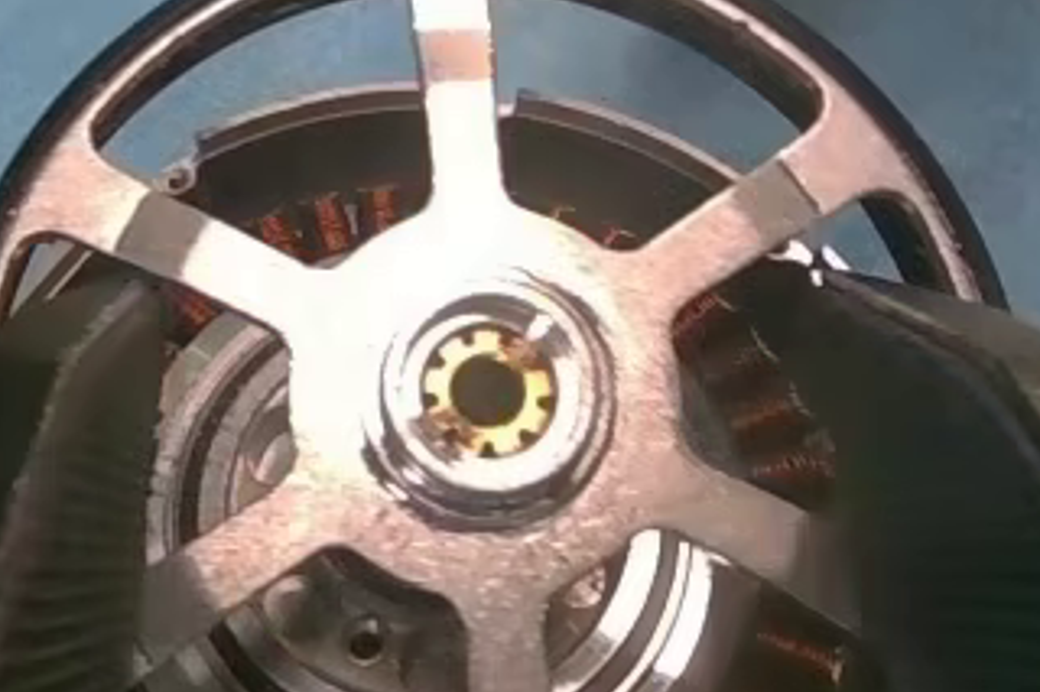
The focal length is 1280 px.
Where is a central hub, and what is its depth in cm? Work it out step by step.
Pixel: (489, 388)
Endpoints: (478, 522), (508, 281)
Size in pixels = √((508 − 478)² + (522 − 281)²) = 243 px
Actual size ≈ 1.8 cm
Distance from the camera = focal length × actual size ÷ size in pixels = 1280 × 1.8 ÷ 243 = 9.5 cm
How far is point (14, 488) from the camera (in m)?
0.071
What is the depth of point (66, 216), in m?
0.109
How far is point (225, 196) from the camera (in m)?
0.118
